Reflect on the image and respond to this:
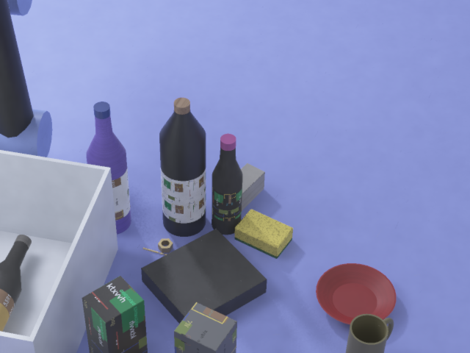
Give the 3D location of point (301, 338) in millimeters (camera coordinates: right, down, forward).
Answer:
(121, 296, 1747)

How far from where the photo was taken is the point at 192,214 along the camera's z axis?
1.885 metres

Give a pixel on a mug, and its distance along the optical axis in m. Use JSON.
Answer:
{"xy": [369, 334], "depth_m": 1.693}

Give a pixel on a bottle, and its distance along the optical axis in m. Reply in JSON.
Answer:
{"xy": [227, 188], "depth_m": 1.841}

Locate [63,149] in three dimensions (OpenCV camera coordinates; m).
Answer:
(-0.378, -0.059, 2.106)

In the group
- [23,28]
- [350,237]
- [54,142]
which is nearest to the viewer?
[350,237]

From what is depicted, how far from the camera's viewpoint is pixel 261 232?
1.891m

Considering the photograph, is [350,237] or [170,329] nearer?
[170,329]

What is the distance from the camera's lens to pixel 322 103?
2.243m

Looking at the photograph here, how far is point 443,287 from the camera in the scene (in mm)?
1843

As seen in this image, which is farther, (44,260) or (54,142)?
(54,142)

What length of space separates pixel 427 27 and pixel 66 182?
114.1 centimetres

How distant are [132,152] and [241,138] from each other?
0.245 metres

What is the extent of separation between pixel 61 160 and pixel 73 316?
0.292 metres

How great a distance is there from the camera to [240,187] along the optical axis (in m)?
1.861

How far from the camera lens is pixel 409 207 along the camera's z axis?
1.998 meters

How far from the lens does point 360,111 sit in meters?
2.224

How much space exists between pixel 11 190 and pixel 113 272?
25.1cm

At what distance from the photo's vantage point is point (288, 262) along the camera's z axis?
1879 mm
